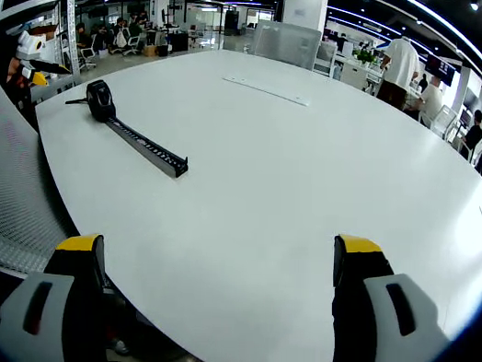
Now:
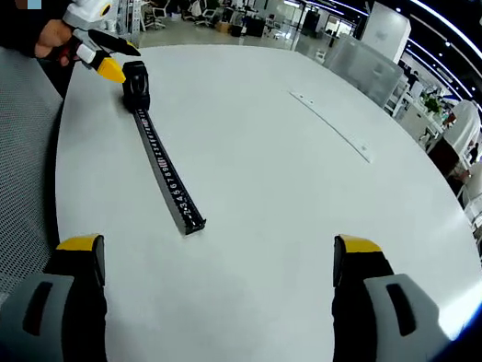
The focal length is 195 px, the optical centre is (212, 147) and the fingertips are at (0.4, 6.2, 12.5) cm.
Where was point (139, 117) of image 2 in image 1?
[111, 123]
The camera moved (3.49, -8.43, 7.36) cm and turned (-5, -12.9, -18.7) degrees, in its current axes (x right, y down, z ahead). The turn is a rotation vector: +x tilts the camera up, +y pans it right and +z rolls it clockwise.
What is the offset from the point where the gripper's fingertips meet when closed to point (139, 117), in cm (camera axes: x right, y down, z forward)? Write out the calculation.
Match in image 1: (111, 123)
Lens distortion: too large to triangulate
Depth ≈ 32.2 cm
Right of the camera ≈ -12.9 cm
Down from the camera ≈ -5.2 cm
Offset = (right, down, depth) - fingertips = (-12.9, -5.2, 32.2) - (0.4, 6.2, 12.5) = (-13.3, -11.4, 19.7) cm
Between the fingers? no
